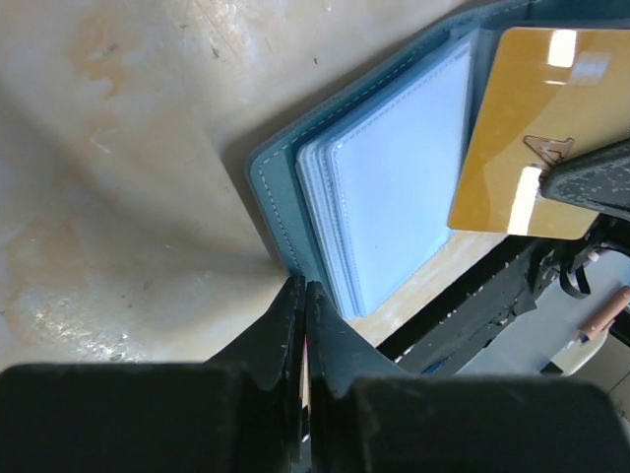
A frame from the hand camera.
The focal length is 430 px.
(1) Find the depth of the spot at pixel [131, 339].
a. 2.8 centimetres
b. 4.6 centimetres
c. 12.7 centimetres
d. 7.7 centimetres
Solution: c
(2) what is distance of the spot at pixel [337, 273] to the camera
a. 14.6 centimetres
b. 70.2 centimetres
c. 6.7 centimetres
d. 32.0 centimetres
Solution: a
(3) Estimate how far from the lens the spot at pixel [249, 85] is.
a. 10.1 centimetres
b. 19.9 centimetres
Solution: a
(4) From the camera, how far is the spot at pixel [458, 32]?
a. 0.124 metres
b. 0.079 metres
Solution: a
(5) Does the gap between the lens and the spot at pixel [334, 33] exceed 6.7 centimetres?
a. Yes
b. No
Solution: a
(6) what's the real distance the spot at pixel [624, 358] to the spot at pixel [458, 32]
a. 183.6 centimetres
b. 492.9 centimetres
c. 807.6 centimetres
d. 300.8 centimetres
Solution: b
